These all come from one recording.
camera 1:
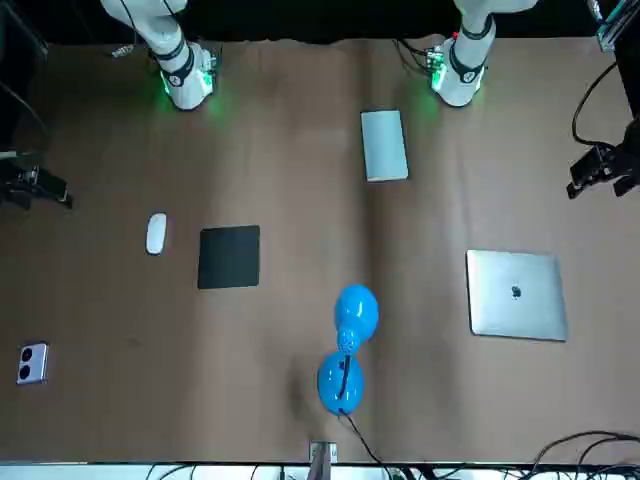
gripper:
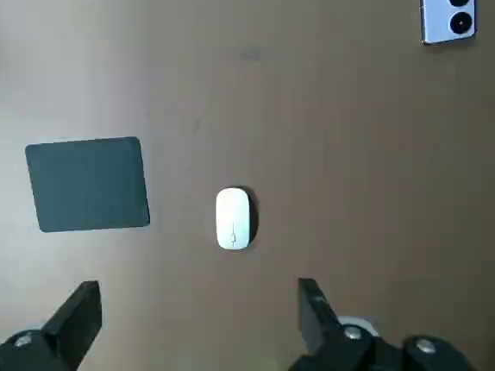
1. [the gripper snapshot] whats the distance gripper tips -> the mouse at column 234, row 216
That's about 42.6 cm.
